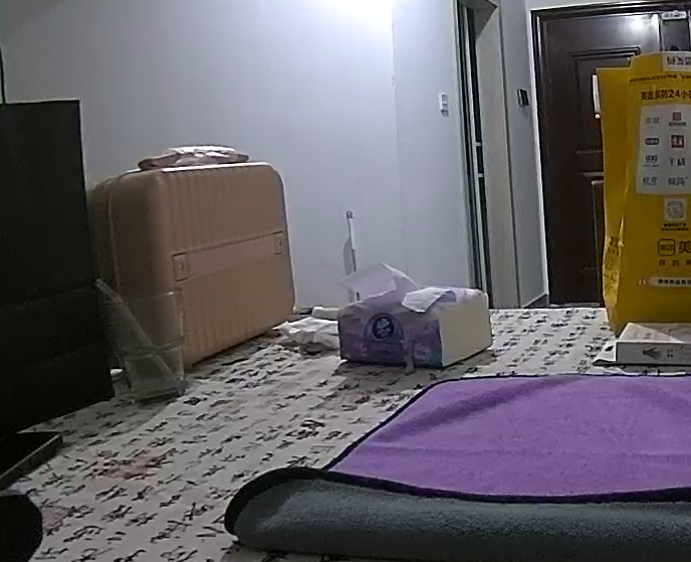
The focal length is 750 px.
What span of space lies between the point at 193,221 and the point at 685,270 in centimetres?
54.8

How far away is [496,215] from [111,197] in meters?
3.865

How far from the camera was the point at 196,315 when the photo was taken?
85.4 cm

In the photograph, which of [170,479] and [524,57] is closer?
[170,479]

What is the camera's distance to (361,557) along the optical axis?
0.356 m

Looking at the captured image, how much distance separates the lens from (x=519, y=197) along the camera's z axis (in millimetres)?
4748

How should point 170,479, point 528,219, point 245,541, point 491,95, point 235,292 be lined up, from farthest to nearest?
point 528,219 > point 491,95 > point 235,292 > point 170,479 > point 245,541

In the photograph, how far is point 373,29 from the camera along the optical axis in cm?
315.9

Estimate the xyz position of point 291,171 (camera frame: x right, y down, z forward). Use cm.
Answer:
(-25.5, -49.9, 339.8)

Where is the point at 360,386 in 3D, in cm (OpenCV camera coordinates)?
(1.3, 9.7, 69.1)

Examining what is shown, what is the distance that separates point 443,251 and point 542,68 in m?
2.024

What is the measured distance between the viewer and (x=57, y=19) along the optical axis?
4.004m

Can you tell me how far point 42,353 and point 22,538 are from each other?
58.4 cm

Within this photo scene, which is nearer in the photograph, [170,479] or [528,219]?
[170,479]

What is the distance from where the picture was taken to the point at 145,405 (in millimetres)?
730

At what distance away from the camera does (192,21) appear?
3573 mm

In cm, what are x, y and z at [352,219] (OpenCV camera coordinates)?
(2.4, -26.9, 329.8)

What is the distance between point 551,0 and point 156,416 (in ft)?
16.023

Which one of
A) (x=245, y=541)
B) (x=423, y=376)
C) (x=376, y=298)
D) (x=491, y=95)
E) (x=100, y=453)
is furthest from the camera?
(x=491, y=95)

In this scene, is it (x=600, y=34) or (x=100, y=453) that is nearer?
(x=100, y=453)

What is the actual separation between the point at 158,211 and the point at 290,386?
25.0cm

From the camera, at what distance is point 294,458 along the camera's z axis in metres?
0.516

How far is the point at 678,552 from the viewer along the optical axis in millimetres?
286
